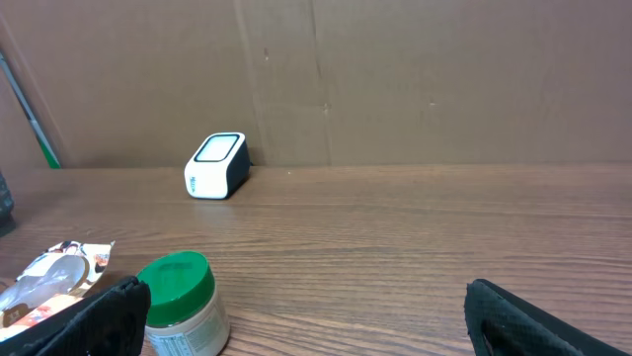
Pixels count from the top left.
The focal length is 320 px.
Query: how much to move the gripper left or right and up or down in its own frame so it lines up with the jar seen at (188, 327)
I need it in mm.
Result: You'd move 103 mm to the left and 149 mm down.
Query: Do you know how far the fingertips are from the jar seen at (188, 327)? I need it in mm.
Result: Close to 214 mm.
